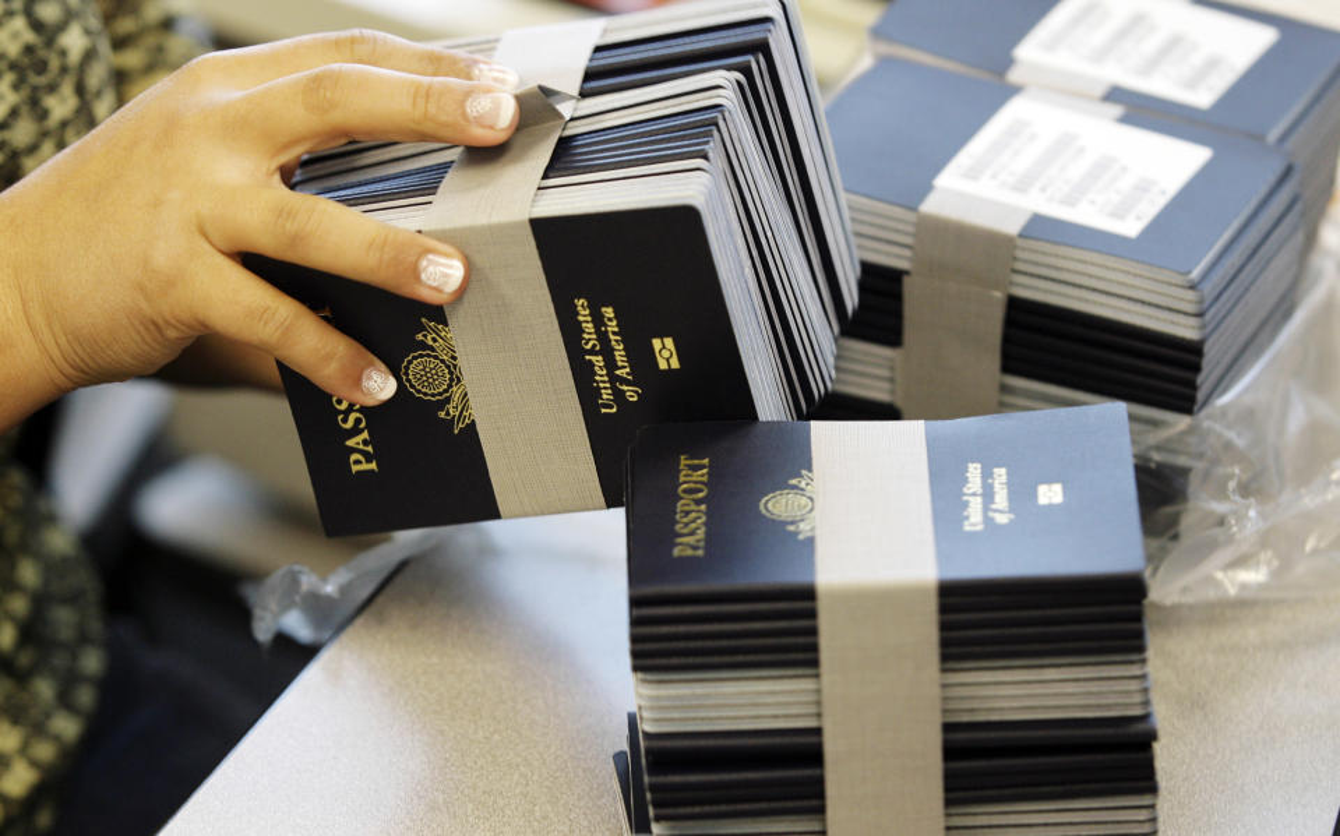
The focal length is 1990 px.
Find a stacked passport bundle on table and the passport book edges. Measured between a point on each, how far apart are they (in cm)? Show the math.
Stacked passport bundle on table: pixel (1088, 243), depth ~ 53.8 cm
Passport book edges: pixel (972, 479), depth ~ 46.8 cm
Gap in the image plane ~ 7.4 cm
Depth gap = 53.8 - 46.8 = 7.0 cm
Distance = sqrt(gap in the image plane**2 + depth gap**2) = sqrt(7.4**2 + 7.0**2) = 10.2 cm
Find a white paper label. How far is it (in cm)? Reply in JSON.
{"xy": [1072, 165], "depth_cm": 56.7}
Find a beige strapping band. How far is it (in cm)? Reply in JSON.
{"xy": [519, 288], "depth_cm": 47.9}
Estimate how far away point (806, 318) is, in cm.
51.9
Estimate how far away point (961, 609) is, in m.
0.44
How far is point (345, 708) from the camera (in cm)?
53.8
